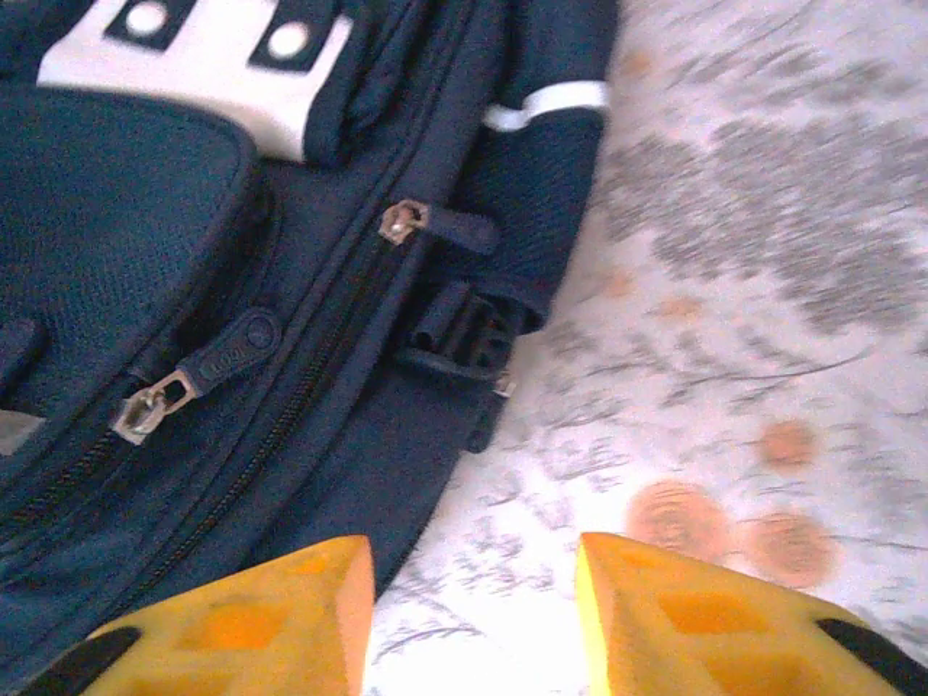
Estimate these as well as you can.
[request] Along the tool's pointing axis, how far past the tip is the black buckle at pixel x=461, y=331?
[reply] The black buckle at pixel x=461, y=331 is 0.101 metres ahead.
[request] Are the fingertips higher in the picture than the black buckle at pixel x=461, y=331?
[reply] No.
